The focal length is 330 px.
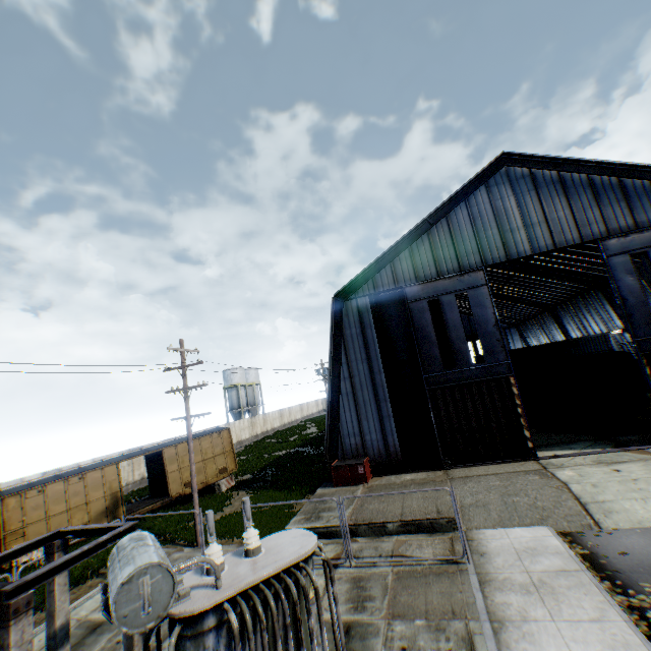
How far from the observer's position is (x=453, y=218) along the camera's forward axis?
773 inches

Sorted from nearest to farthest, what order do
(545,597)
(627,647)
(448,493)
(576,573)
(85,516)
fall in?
1. (627,647)
2. (545,597)
3. (576,573)
4. (448,493)
5. (85,516)

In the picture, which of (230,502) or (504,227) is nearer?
(504,227)

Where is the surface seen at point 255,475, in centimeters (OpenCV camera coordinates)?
(-578, 1245, 2700)

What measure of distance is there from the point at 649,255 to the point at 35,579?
2525 centimetres

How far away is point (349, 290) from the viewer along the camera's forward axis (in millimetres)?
20812

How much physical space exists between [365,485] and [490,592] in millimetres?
9246

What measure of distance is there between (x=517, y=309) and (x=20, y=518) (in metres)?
57.5

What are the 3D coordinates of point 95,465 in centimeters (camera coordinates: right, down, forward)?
(-1390, 844, 1964)

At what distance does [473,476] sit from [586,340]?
1033 inches

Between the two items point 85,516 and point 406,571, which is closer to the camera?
point 406,571

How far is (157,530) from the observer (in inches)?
661

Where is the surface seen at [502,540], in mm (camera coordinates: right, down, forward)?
(5849, 7090, 10727)

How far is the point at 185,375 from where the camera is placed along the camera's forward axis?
53.6ft

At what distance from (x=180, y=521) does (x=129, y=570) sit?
1562 centimetres

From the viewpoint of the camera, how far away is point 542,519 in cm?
1149

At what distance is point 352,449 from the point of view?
19406 millimetres

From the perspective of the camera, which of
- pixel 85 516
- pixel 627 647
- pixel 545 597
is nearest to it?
pixel 627 647

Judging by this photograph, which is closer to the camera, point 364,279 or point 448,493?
point 448,493

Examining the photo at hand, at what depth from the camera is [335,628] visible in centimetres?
667

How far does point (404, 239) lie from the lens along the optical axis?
20.2 meters

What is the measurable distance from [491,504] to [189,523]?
51.8 feet

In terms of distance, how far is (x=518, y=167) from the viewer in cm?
1900
